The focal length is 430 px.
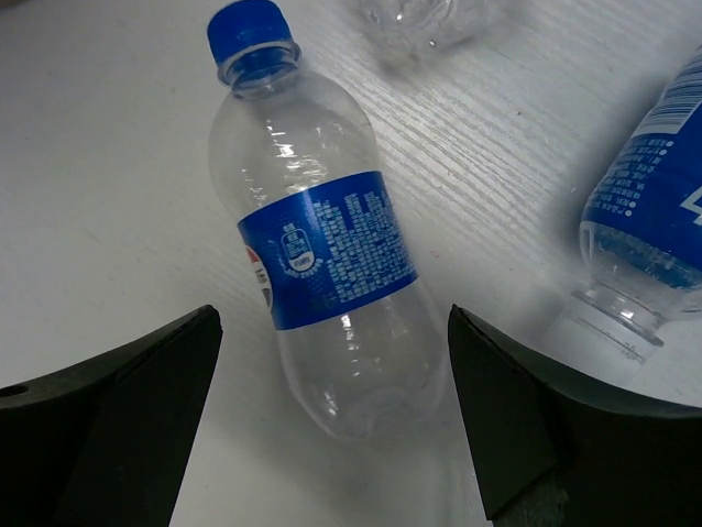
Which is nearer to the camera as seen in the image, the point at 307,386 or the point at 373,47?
the point at 307,386

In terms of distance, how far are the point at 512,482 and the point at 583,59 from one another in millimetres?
163

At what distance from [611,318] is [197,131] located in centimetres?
18.6

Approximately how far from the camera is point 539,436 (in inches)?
3.00

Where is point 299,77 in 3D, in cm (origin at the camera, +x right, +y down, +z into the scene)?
(-1.9, -6.8, 15.8)

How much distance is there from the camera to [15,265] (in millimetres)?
223

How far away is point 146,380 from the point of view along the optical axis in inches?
3.81

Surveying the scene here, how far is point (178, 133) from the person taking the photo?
0.201m

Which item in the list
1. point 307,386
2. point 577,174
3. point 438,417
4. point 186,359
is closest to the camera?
point 186,359

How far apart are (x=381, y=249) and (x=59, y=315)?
18.4 centimetres

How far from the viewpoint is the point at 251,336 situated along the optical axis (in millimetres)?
207

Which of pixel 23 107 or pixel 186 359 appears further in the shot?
pixel 23 107

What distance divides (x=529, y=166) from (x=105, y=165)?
0.646 ft

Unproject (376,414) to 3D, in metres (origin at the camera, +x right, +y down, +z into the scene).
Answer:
(0.009, 0.054, 0.154)

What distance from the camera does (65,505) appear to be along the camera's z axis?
72 millimetres

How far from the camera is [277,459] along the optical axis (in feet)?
0.695

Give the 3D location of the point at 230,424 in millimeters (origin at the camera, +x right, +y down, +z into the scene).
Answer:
(-60, 80, 214)

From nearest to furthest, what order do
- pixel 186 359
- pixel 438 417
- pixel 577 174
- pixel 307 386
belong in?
pixel 186 359, pixel 307 386, pixel 577 174, pixel 438 417

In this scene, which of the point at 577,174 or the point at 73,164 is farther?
the point at 73,164

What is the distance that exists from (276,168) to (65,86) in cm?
14.2

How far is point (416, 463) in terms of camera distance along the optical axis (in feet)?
0.659

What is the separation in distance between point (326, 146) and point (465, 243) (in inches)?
3.06

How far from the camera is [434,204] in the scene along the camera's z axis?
18.7 cm
